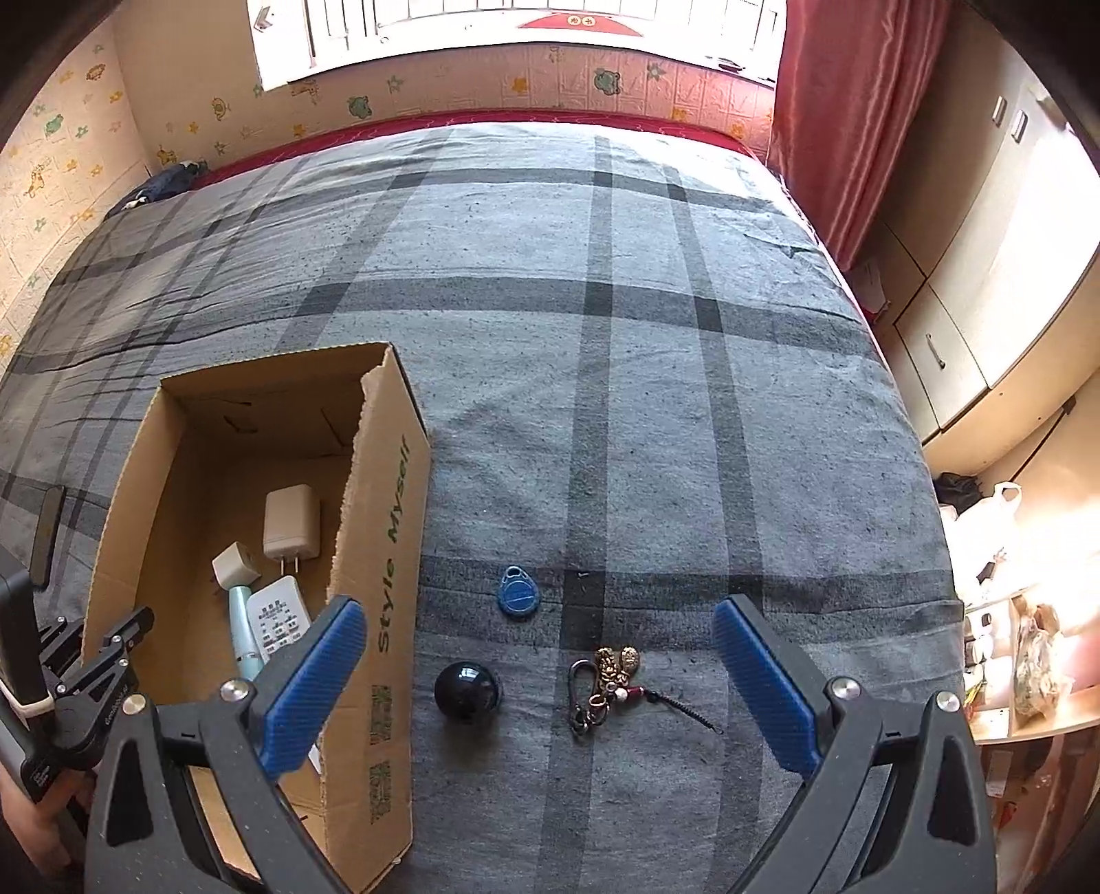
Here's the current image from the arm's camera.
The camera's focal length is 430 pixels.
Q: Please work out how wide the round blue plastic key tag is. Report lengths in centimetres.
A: 2.7 cm
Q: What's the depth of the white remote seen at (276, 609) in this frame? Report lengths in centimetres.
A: 23.6 cm
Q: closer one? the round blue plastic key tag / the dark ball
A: the dark ball
